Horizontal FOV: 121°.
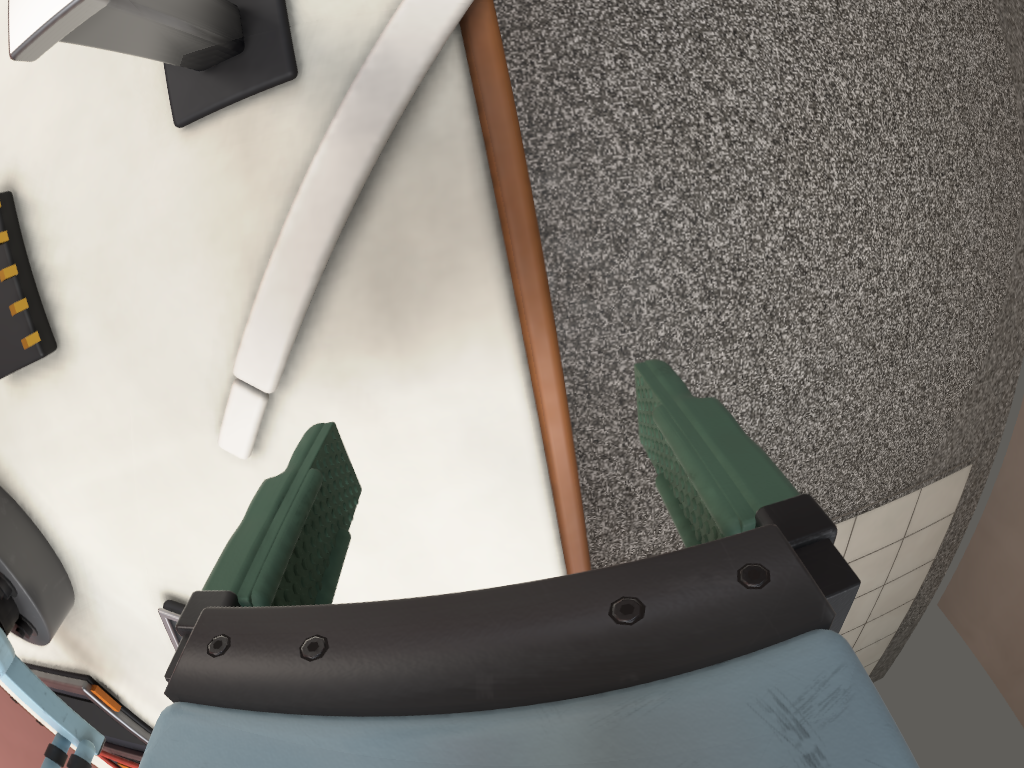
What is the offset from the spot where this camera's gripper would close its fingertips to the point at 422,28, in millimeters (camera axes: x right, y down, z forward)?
(-23, -135, -21)

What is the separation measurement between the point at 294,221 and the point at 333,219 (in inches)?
0.60

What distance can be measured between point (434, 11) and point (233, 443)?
0.19 meters

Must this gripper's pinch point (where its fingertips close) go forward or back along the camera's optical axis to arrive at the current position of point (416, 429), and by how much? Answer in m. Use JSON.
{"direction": "forward", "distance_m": 0.052}

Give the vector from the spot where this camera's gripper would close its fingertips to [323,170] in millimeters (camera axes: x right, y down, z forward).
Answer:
(-59, -90, -2)

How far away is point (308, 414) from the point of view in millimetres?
198

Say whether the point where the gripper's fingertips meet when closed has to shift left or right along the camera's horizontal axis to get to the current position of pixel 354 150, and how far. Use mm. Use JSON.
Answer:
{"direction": "left", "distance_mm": 47}

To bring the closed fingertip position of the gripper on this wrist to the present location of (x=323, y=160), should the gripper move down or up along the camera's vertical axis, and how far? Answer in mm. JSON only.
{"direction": "up", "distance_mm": 93}

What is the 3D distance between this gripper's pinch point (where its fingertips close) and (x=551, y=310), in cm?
6.0

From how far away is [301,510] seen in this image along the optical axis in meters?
0.11

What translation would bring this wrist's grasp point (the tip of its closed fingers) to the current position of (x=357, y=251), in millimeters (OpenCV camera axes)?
(-51, -64, 19)

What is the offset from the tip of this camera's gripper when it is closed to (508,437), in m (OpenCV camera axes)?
(0.006, 0.008, 0.056)

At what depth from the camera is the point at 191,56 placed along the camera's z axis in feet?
0.37

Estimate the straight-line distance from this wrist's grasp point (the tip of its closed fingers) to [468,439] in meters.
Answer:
0.06

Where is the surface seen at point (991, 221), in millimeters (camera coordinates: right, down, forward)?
(1421, -482, 879)

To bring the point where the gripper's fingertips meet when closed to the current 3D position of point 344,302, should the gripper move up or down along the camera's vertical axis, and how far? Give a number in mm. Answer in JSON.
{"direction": "up", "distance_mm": 46}

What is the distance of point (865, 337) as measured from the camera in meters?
1.01

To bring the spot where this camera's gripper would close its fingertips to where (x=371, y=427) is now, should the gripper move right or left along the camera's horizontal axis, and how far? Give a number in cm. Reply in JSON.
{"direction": "left", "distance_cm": 5.3}

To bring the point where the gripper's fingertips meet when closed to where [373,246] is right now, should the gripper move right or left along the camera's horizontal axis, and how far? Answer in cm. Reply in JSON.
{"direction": "left", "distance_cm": 4.4}
